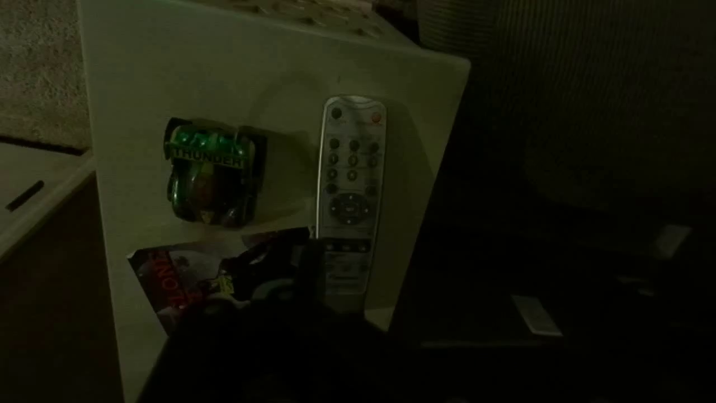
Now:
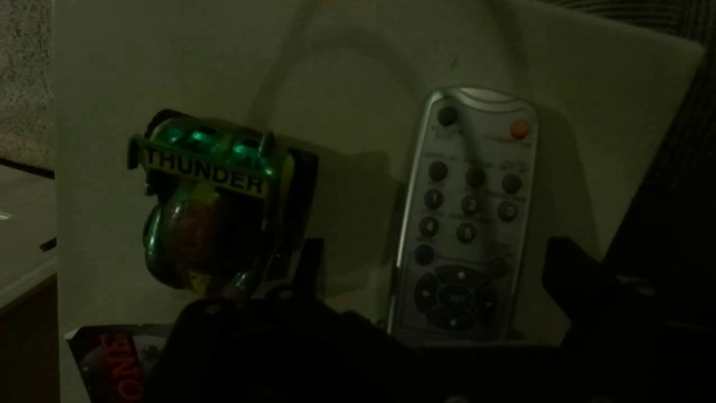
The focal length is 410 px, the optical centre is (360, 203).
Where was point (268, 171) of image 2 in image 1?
[240, 152]
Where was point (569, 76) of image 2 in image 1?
[402, 83]
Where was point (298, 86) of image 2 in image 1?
[250, 97]
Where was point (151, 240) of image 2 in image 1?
[174, 195]
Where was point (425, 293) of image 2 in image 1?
[333, 208]
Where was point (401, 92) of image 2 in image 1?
[311, 97]
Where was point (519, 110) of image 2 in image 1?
[375, 106]
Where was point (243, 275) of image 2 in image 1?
[232, 210]
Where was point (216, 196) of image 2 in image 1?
[214, 169]
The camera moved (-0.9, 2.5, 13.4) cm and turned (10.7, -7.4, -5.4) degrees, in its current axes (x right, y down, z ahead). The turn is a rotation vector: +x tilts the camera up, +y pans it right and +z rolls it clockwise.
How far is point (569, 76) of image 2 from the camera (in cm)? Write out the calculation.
Same point in image 1: (402, 83)
Lens distortion: small
With the camera's turn undone = (402, 83) rotated by (-10.7, 7.4, 5.4) degrees = (462, 168)
Shift in x = 462 − 569 = -107 px
Pixels from centre = 462 − 360 = 102 px
Depth = (focal length × move right − pixels from centre × move ahead) ÷ shift = (410 × (-0.9) − 102 × 13.4) ÷ (-107) = (-369 − 1366.8) ÷ (-107) = -1735.8 ÷ (-107) = 16.2 cm
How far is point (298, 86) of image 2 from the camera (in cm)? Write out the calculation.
Same point in image 1: (250, 97)
Lens distortion: small
With the camera's turn undone = (250, 97) rotated by (-10.7, 7.4, 5.4) degrees = (314, 171)
Shift in y = 171 − 86 = 85 px
Pixels from centre = 171 − 203 = -32 px
Depth = (focal length × move down − pixels from centre × move ahead) ÷ shift = (410 × 2.5 − (-32) × 13.4) ÷ 85 = (1025 − (-428.8)) ÷ 85 = 1453.8 ÷ 85 = 17.1 cm
